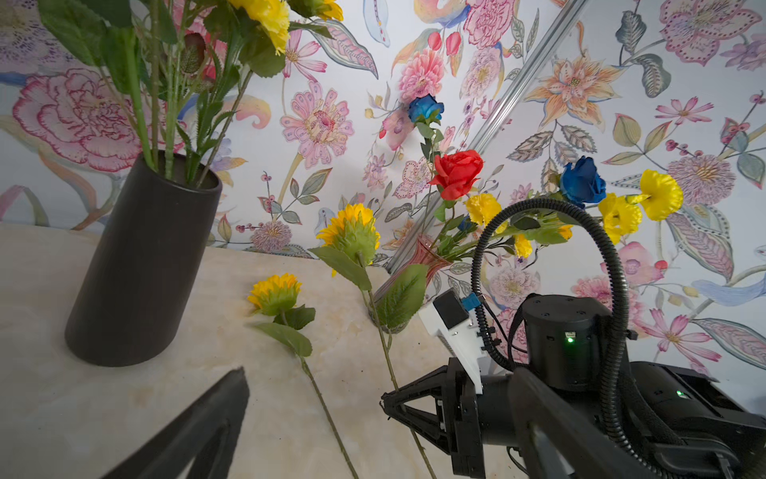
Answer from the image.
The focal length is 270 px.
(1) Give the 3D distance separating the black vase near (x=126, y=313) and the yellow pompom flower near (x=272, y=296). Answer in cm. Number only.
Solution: 19.5
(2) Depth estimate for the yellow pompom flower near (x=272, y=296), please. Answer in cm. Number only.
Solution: 44.0
